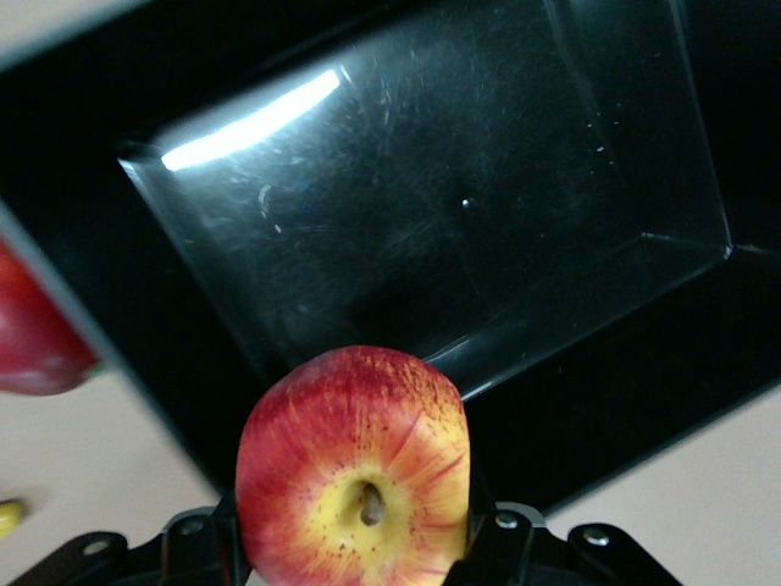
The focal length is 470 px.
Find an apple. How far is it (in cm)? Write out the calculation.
Location: (354, 463)
Edge pixels: (237, 465), (469, 465)
Apparent span = 469 - 237 = 232 px
Physical span: about 5.9 cm
Depth = focal length * physical span / apparent span = 470 * 5.9 / 232 = 12.0 cm
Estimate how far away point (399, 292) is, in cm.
27.1
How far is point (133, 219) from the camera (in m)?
0.216
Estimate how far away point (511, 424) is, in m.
0.262
